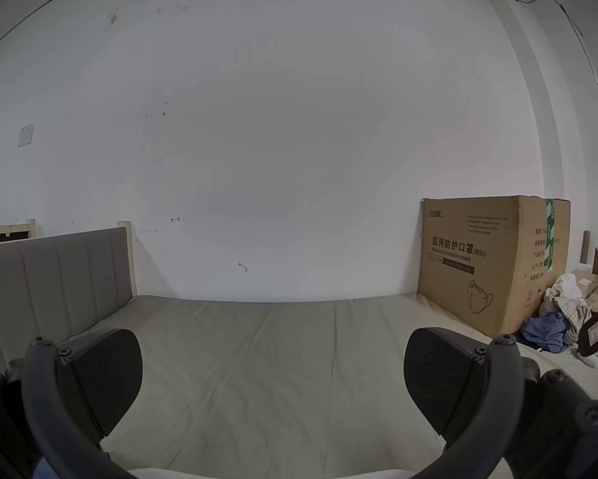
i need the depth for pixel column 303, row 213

43.9 inches

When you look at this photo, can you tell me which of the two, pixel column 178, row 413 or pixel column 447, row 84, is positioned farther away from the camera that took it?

pixel column 447, row 84

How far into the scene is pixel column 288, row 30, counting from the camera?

38.3 inches

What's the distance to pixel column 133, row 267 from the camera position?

41.2 inches

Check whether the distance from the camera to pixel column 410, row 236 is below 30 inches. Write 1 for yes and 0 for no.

0

